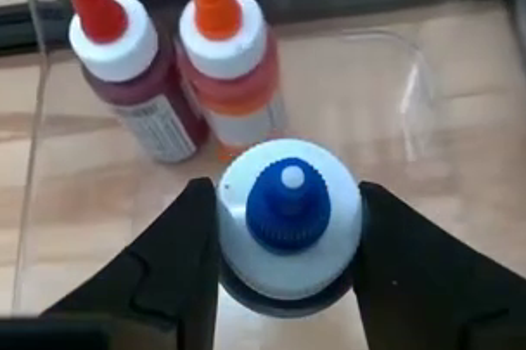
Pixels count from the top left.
Tell me how far into the scene the blue cap sits, measured from the camera. Report lengths in cm. approximately 9 centimetres
